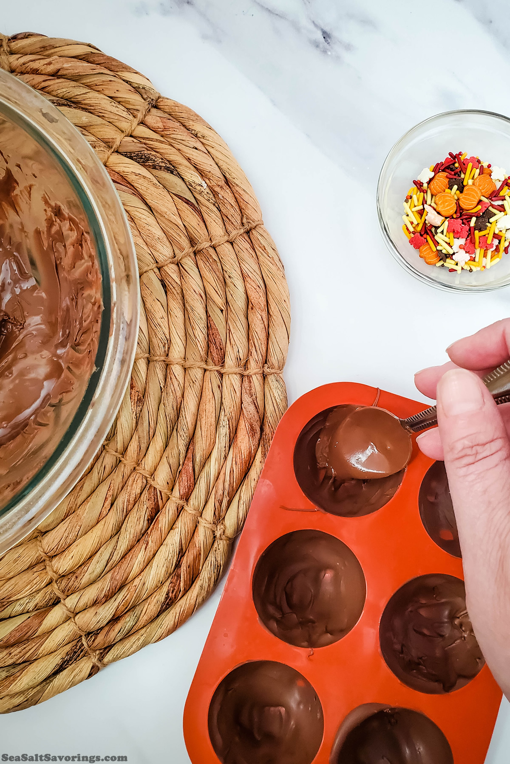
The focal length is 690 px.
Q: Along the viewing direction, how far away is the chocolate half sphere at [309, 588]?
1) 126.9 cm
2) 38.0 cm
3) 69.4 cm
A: 2)
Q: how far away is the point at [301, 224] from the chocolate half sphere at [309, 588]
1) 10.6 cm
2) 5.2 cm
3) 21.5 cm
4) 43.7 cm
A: 3)
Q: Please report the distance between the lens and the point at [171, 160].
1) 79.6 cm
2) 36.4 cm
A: 2)
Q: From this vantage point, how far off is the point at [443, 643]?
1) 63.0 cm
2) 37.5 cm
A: 2)
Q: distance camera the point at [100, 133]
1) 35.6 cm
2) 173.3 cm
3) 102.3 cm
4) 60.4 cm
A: 1)
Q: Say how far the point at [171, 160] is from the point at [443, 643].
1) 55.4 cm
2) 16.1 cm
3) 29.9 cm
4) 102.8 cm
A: 3)
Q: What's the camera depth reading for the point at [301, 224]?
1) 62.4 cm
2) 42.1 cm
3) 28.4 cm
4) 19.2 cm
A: 2)
